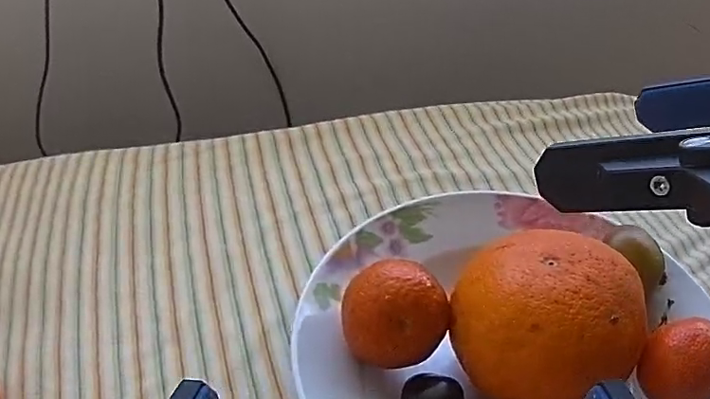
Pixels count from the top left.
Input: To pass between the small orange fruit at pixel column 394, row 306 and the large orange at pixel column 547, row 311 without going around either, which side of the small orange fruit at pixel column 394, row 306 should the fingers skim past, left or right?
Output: Right.
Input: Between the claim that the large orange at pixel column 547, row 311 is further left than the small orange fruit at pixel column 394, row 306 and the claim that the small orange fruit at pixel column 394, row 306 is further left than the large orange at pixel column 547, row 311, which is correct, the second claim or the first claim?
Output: The second claim.
